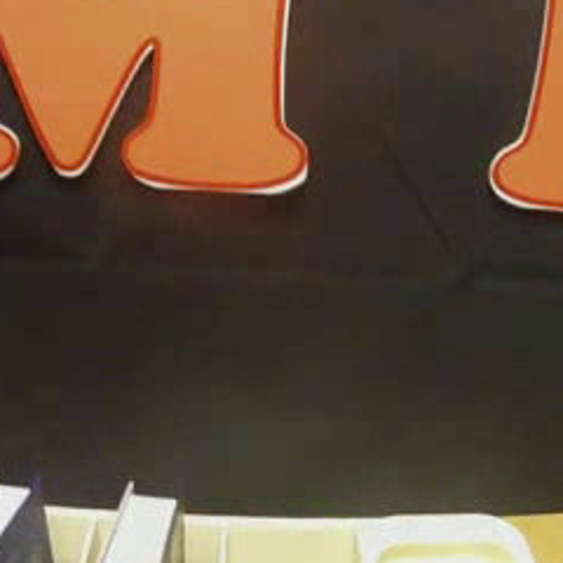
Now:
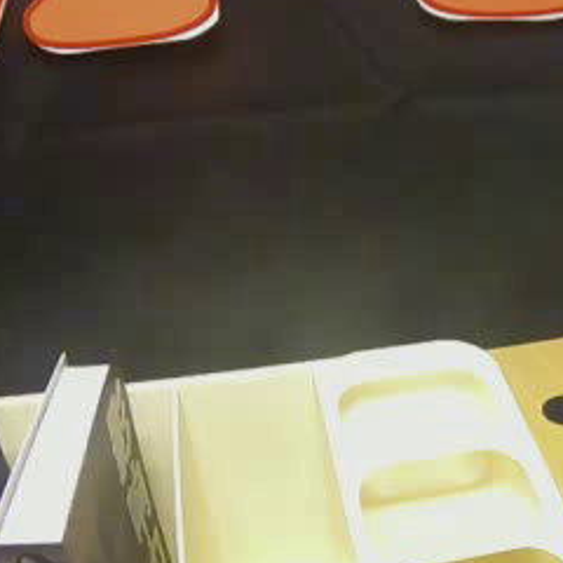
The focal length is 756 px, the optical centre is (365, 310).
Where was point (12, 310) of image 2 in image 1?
[61, 417]
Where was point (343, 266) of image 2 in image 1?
[382, 420]
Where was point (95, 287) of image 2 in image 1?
[145, 412]
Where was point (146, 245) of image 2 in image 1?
[200, 376]
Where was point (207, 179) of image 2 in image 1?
[270, 324]
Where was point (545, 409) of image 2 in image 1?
out of view
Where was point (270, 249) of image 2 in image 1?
[317, 397]
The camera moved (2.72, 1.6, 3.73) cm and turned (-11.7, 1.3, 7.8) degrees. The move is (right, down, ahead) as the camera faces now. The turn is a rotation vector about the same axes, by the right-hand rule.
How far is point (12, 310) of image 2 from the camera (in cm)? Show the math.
Same point in image 1: (61, 417)
Lens distortion: too large to triangulate
Depth by eye ≈ 66.3 cm
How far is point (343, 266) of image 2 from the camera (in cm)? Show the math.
Same point in image 1: (382, 420)
Lens distortion: too large to triangulate
Depth by eye ≈ 70.3 cm
